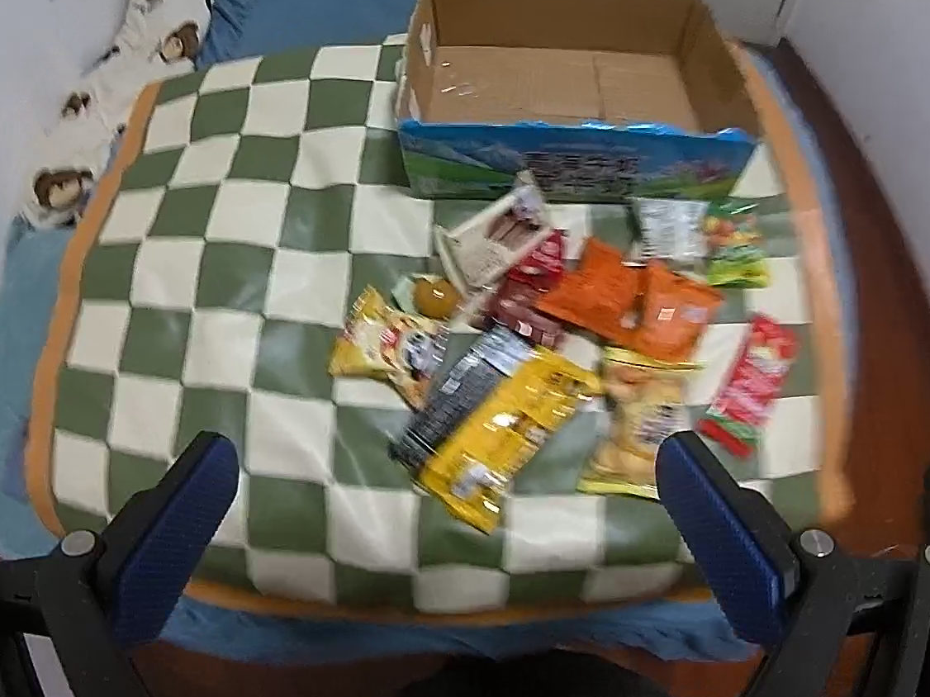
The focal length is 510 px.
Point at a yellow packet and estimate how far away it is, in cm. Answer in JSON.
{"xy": [505, 431], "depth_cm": 33.9}
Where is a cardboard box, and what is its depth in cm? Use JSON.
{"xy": [609, 88], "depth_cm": 50.7}
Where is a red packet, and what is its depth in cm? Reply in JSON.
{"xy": [733, 419], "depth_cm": 34.6}
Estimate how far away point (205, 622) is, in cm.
31.7
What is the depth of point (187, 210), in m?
0.423
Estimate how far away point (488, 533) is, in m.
0.316
